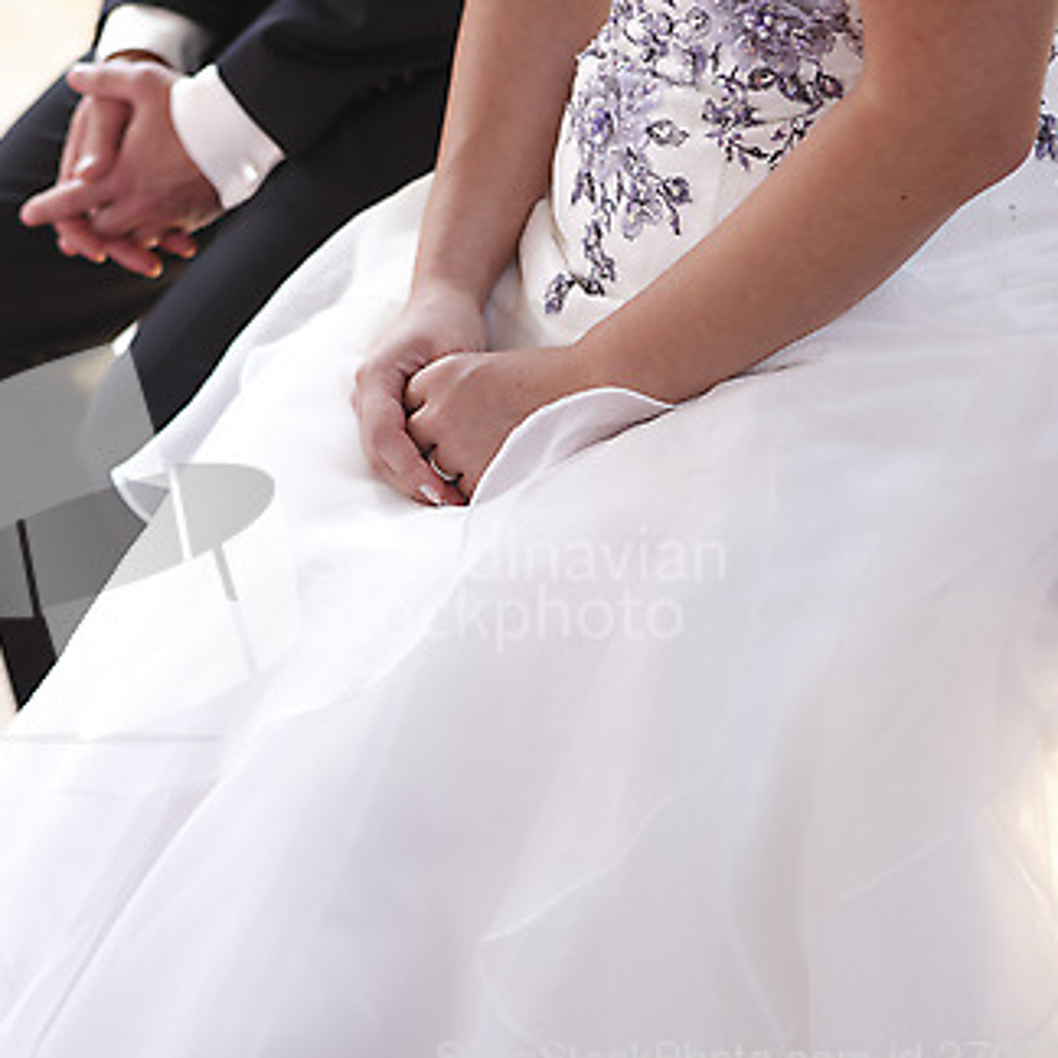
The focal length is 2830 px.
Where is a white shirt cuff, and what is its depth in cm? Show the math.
Location: (223, 138)
Edge pixels: (184, 80), (253, 194)
Size in pixels = √((253 − 184)² + (194 − 80)²) = 133 px
Actual size ≈ 12.6 cm
Depth = focal length × actual size / size in pixels = 2830 × 12.6 / 133 = 268.1 cm
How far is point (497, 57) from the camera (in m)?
2.386
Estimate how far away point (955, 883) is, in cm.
197.9
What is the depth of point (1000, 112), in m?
2.023
